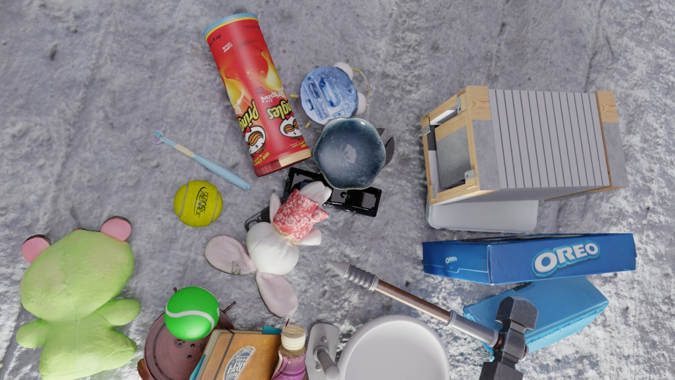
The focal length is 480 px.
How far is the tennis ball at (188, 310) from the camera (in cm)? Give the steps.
Edge pixels: (164, 313), (220, 312)
True size across the line of sight ≈ 6.9 cm
Size in pixels = √((220 - 164)² + (313 - 312)²) = 56 px
Depth = focal length × true size / size in pixels = 480 × 6.9 / 56 = 59.1 cm
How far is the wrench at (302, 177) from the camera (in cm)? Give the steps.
Edge pixels: (246, 230), (393, 138)
True size across the line of sight ≈ 26.8 cm
Size in pixels = √((393 - 246)² + (230 - 138)²) = 173 px
Depth = focal length × true size / size in pixels = 480 × 26.8 / 173 = 74.4 cm
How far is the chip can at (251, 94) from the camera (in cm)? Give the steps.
Edge pixels: (227, 16), (284, 168)
True size across the line of sight ≈ 23.1 cm
Size in pixels = √((284 - 227)² + (168 - 16)²) = 162 px
Depth = focal length × true size / size in pixels = 480 × 23.1 / 162 = 68.4 cm
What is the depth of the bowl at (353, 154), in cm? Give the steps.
Edge pixels: (312, 153), (385, 153)
True size across the line of sight ≈ 10.9 cm
Size in pixels = 385 - 312 = 73 px
Depth = focal length × true size / size in pixels = 480 × 10.9 / 73 = 71.7 cm
